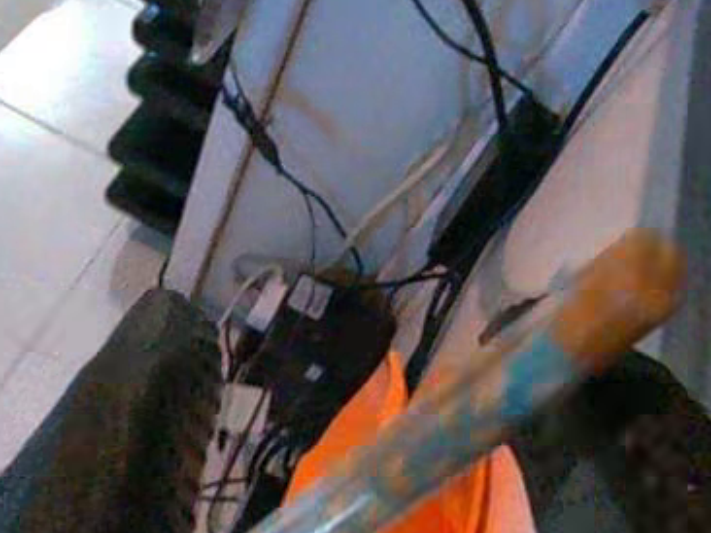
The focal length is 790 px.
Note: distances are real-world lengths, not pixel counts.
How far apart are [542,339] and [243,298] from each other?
0.781 meters

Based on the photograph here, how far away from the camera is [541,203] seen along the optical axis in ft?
1.631

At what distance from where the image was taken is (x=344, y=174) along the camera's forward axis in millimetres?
660

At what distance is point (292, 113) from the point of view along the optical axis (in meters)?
0.620

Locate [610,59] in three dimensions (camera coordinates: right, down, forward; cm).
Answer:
(15.6, -12.7, 47.6)

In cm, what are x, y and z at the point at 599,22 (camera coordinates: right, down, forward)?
(15.0, -15.1, 48.0)

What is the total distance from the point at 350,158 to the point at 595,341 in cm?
58.3

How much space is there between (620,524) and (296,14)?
1.675 ft

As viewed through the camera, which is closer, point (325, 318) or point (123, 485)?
point (123, 485)

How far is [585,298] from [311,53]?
52.4 centimetres

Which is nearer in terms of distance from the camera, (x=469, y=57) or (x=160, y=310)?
(x=160, y=310)

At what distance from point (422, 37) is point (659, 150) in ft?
0.703

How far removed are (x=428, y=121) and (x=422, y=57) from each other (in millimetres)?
59

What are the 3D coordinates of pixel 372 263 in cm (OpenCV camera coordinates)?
(1.5, -0.3, 73.2)

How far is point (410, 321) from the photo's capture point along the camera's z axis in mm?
655

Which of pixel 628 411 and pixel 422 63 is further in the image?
pixel 422 63

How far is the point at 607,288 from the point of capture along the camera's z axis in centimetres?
6.8

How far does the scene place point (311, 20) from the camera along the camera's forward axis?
0.541 m

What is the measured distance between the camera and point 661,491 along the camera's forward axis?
0.226 feet

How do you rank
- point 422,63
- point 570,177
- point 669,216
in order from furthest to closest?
point 422,63 > point 570,177 > point 669,216

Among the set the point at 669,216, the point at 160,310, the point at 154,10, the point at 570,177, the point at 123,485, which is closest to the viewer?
the point at 123,485

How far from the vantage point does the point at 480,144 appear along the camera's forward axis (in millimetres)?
578

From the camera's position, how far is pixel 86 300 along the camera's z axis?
0.885 meters
